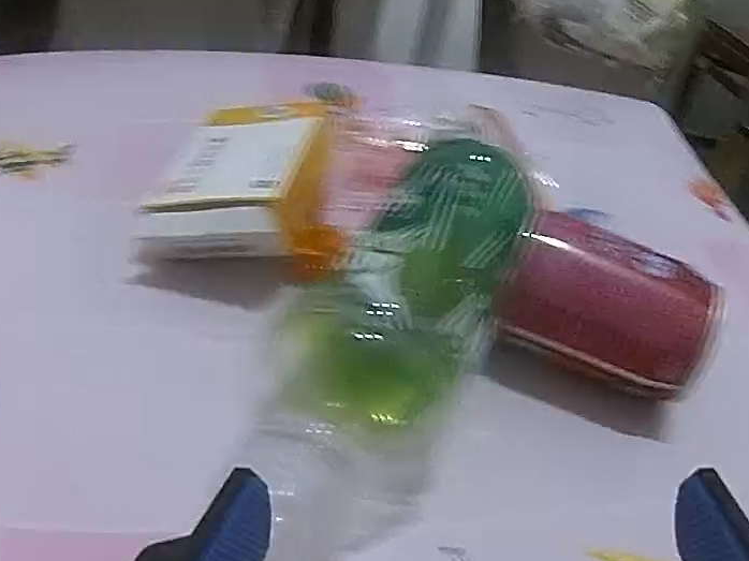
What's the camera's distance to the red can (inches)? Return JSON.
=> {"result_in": 10.2}
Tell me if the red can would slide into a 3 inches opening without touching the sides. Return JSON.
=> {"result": true}
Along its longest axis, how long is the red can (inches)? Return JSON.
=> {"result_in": 3.4}
